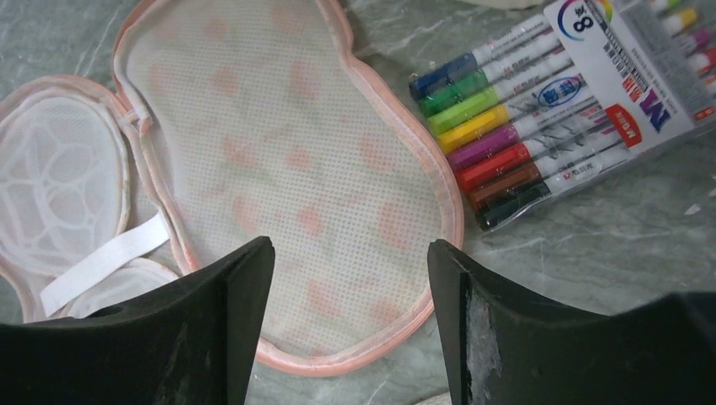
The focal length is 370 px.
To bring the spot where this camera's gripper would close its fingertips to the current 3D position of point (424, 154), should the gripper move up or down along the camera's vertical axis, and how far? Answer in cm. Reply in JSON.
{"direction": "up", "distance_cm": 4.4}

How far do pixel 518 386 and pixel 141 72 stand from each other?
13.20 inches

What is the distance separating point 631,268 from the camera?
0.194 m

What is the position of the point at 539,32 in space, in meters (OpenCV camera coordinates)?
(0.097, -0.094, 0.202)

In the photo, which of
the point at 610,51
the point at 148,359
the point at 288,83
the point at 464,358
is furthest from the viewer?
the point at 288,83

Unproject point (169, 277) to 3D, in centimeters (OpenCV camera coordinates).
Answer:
(-14.5, 5.7, 27.0)

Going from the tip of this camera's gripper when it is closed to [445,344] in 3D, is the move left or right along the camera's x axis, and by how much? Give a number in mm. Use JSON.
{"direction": "right", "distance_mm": 32}

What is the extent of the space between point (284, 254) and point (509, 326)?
0.680 feet

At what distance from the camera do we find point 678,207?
18.9 centimetres

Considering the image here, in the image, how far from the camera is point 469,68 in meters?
0.213

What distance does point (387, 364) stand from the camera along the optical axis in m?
0.231

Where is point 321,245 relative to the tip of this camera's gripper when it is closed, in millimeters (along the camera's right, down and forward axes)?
(-24, 12, 99)

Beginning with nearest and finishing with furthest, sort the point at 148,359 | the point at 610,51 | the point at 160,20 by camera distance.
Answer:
the point at 148,359
the point at 610,51
the point at 160,20

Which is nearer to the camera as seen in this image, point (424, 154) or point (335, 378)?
point (424, 154)

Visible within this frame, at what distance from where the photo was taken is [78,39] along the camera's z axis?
328mm

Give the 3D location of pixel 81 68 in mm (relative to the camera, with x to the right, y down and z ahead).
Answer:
(-254, -119, 325)

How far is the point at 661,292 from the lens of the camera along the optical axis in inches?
7.47

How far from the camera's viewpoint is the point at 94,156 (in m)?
0.292

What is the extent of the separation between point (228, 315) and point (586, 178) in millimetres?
185

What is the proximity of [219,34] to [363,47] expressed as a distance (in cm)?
11.9

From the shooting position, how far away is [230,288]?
101 mm

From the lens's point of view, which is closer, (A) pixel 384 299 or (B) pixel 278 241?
(A) pixel 384 299

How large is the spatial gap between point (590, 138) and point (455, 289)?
0.141m

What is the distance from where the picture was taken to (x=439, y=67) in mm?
223

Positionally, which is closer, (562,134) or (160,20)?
(562,134)

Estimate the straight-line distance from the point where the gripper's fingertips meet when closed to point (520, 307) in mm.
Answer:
83

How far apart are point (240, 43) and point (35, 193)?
0.741 ft
